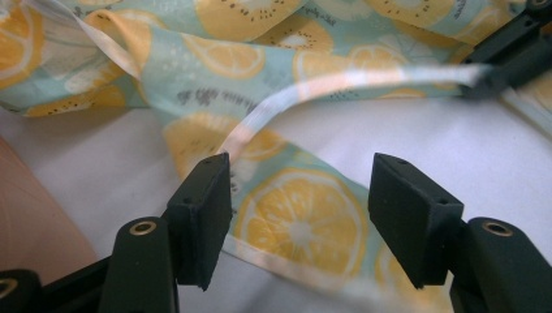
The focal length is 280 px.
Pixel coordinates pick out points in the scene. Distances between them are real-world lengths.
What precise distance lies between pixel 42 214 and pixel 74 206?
1.1 cm

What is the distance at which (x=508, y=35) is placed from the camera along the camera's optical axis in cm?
13.4

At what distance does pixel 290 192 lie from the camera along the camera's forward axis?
0.336 ft

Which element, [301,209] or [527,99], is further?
[527,99]

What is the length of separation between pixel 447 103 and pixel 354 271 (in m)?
0.114

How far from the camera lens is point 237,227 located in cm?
10.0

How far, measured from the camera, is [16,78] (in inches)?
4.01

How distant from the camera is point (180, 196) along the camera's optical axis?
68 mm

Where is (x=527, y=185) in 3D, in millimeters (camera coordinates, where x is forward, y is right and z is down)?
(134, 122, 14)

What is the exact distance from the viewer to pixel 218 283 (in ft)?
0.350

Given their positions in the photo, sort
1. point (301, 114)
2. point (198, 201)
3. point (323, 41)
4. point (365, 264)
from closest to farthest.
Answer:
point (198, 201), point (365, 264), point (301, 114), point (323, 41)

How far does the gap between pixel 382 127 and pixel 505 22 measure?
76mm

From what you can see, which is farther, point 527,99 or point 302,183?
point 527,99

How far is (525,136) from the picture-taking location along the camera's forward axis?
148 mm

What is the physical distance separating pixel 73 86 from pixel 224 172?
0.260 feet

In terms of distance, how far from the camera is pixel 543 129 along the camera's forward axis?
0.150 metres

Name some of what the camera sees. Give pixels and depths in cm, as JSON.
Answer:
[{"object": "cloth", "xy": [300, 222], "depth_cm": 10.0}, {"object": "white strap", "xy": [365, 77], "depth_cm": 12.7}]

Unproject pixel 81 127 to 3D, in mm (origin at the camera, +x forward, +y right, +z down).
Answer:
(134, -93, -14)
